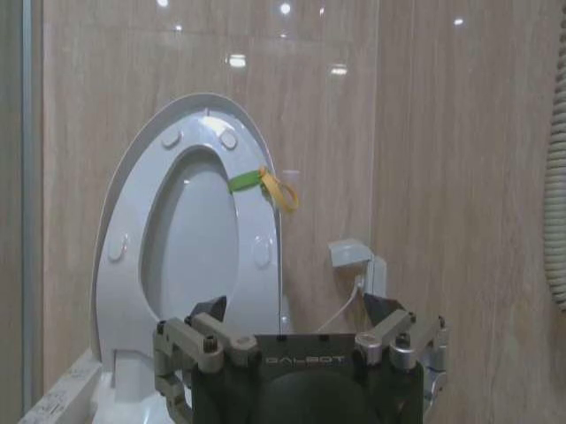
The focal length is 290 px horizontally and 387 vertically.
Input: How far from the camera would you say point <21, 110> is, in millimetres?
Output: About 849 millimetres
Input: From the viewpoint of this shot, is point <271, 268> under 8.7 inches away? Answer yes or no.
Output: No
